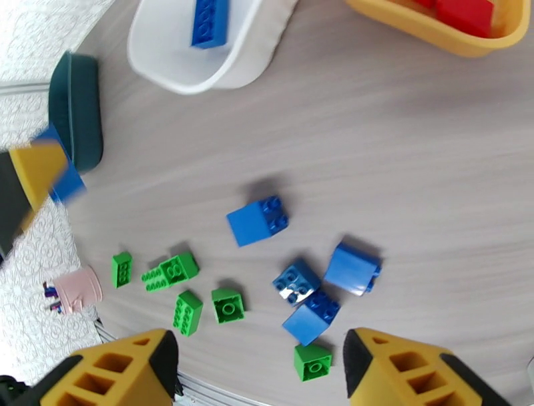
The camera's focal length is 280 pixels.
Query: A bar sliding in from the right side of the image would reach which one last, the blue brick at (297, 282) or the green brick at (187, 310)?
A: the blue brick B: the green brick
Result: B
Query: With x increasing rightward, is the step dx from the yellow tub at (406, 16) to the image centre positive?
A: yes B: no
Result: B
Query: To tow the yellow tub at (406, 16) closer to the centre of the photo, which side of it should the rope be tied to, right or left?
A: left B: right
Result: A
Query: If columns are counted from the image's right edge, is the green brick at (187, 310)'s column number minus the blue brick at (297, 282)'s positive or negative?
A: negative B: positive
Result: B
Query: If this photo were flipped upside down, would the blue lego at (262, 219) appear below the blue brick at (297, 282)?
A: yes B: no
Result: A
